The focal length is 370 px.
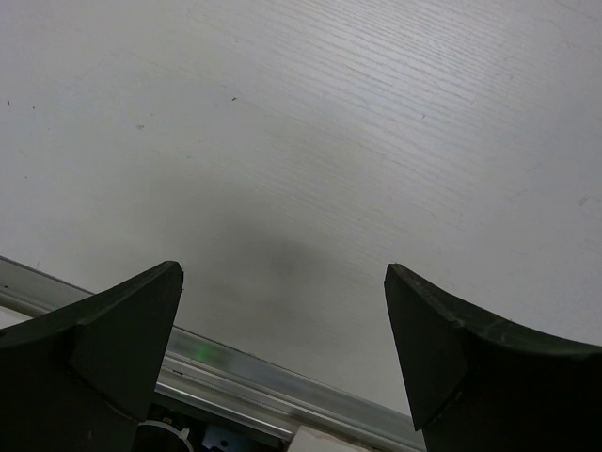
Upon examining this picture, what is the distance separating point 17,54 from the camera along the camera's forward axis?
0.779ft

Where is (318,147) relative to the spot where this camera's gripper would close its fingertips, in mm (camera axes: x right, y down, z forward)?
(21, -70, 92)

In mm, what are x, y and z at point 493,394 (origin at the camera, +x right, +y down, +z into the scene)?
(36, 30, 66)

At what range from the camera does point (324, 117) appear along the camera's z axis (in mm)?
236

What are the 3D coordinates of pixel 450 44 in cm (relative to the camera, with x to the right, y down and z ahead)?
(9.4, -11.1, 22.1)

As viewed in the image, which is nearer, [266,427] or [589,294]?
[589,294]

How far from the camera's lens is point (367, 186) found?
246 mm

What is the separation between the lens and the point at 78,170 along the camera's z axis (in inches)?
10.05

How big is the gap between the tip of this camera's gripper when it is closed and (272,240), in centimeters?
11.1

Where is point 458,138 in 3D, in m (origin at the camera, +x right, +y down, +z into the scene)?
(0.105, -0.058, 0.235)

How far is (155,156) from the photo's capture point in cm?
24.9

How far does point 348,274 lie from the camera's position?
0.864 feet

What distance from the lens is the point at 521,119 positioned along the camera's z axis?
22.9 cm

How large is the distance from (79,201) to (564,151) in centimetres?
32.8

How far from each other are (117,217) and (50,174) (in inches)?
2.15

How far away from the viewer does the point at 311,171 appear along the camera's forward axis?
246 millimetres

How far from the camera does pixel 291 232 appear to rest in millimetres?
258

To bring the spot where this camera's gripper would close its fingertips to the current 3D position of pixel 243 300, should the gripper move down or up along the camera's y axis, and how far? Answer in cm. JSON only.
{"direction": "down", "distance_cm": 3.6}

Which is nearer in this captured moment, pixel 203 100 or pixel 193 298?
pixel 203 100

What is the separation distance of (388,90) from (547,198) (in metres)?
0.127

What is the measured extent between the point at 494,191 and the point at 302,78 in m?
0.145

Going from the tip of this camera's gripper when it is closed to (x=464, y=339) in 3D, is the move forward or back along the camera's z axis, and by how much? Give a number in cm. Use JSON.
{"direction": "back", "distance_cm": 7.1}

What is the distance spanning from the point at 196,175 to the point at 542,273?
0.816ft

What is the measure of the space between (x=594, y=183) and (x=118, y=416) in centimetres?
29.0

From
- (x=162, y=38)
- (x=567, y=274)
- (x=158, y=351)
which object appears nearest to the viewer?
(x=158, y=351)

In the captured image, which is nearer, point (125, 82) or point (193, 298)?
point (125, 82)

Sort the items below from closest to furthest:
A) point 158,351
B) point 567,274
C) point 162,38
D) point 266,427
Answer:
point 158,351 → point 162,38 → point 567,274 → point 266,427
